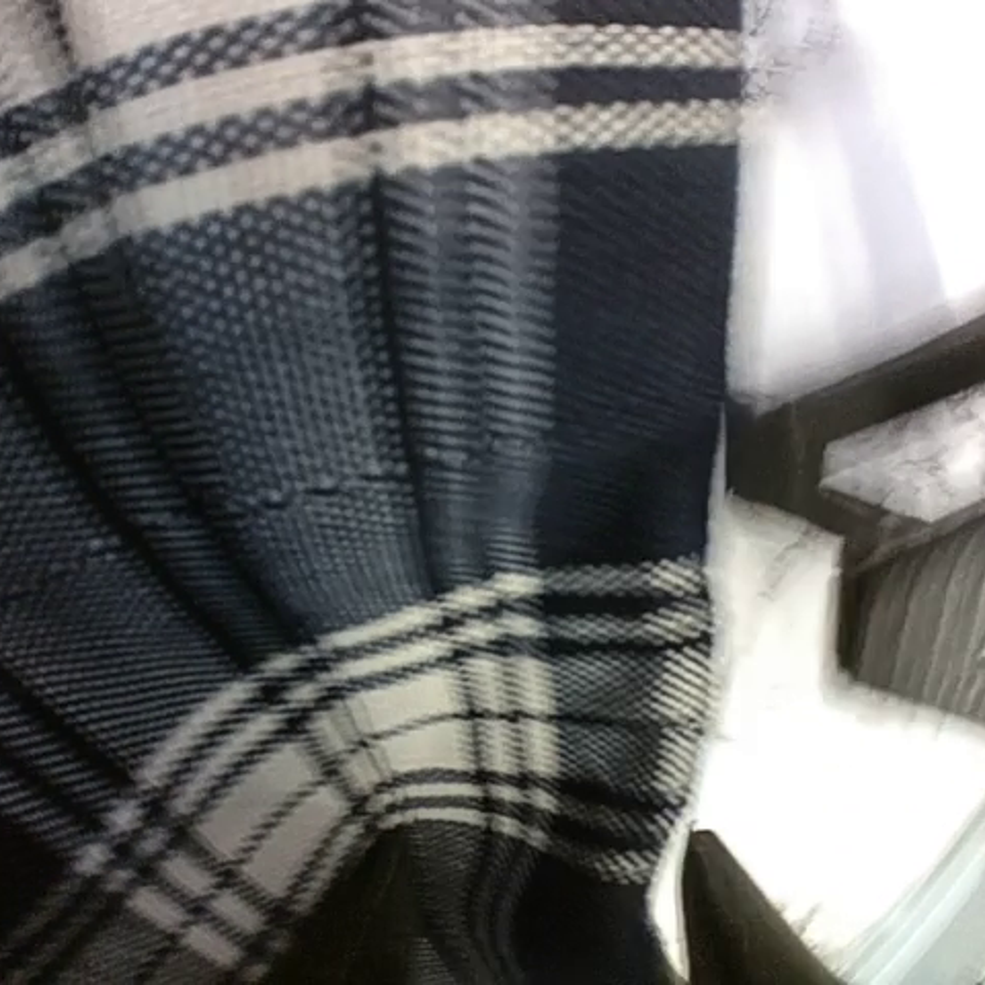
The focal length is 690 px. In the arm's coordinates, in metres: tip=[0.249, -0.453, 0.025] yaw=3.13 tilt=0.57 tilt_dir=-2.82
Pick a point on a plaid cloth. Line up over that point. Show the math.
Plaid cloth: pixel (296, 323)
Where the gripper would land: (500, 815)
Offset right in the picture ≈ -0.022 m
Offset up in the picture ≈ 0.077 m
Picture right, in the arm's axes = (cos(yaw), sin(yaw)) = (cos(3.13), sin(3.13)) = (-1.000, 0.012)
Picture up, in the arm's axes = (-sin(yaw), cos(yaw)) = (-0.012, -1.000)
Move = offset right · picture right + offset up · picture up = -0.022 · (-1.000, 0.012) + 0.077 · (-0.012, -1.000) = (0.021, -0.077) m
Target = tip + move = (0.249, -0.453) + (0.021, -0.077) = (0.270, -0.530) m
Length of the move = √(0.021² + (-0.077)²) = 0.080 m
Lined up to begin with (within 0.02 m)? 0.080 ≥ 0.02, so no
